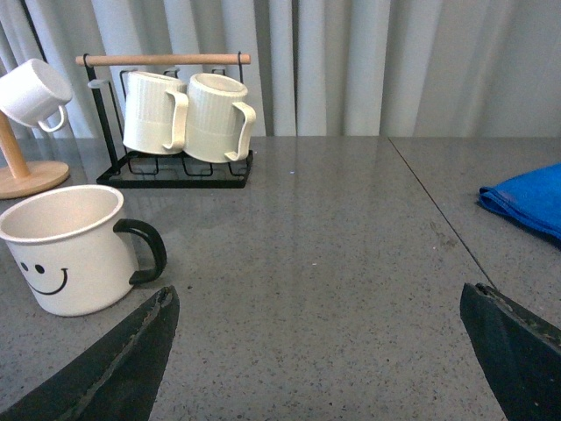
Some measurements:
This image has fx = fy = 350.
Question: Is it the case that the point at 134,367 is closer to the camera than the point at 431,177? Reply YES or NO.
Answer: YES

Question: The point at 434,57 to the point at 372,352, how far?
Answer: about 0.63 metres

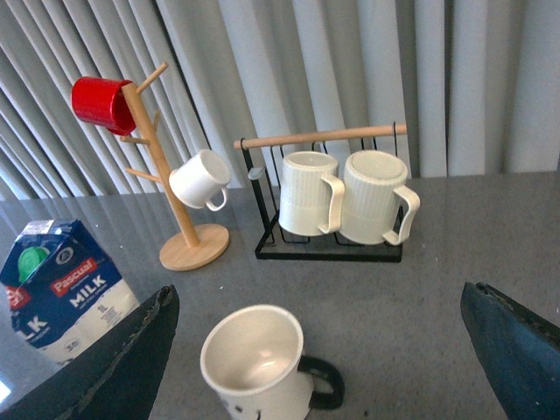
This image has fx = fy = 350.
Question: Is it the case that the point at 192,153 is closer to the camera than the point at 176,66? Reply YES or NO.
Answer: NO

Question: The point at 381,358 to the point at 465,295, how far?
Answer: about 0.31 metres

